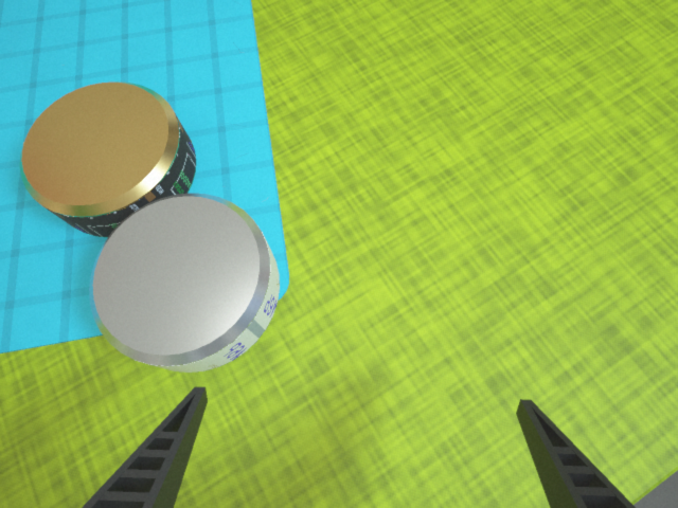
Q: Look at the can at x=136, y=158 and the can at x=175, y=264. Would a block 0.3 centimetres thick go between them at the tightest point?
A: yes
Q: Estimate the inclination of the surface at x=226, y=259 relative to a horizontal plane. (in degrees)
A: 0
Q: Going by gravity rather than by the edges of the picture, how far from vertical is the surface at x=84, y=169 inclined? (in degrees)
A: 90
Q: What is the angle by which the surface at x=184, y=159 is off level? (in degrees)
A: 90
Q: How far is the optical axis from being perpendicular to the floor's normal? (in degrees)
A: 69
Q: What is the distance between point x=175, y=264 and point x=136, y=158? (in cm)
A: 6.5
